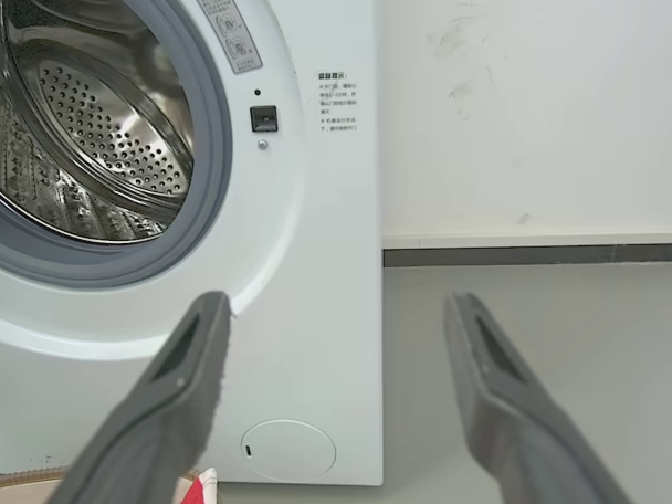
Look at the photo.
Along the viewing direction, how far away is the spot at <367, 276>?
51.6 centimeters
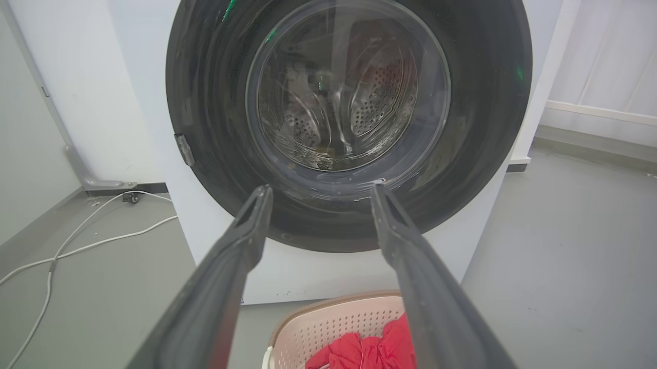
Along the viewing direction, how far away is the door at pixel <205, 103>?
34.1 centimeters
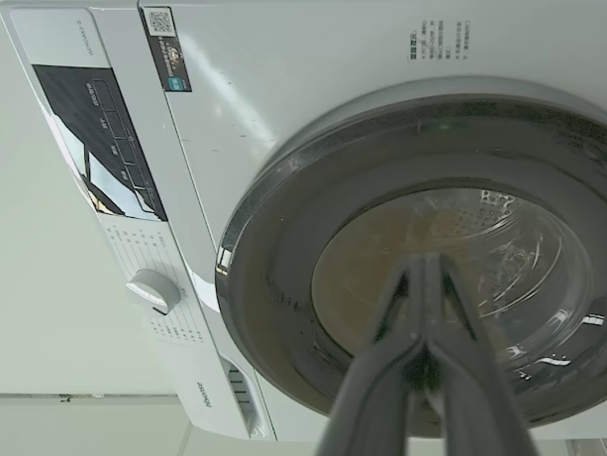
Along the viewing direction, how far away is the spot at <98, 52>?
44.6 centimeters
